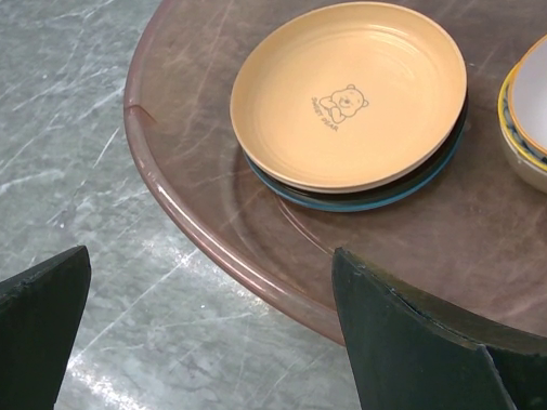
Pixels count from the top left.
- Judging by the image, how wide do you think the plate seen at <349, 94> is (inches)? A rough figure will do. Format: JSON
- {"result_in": 8}
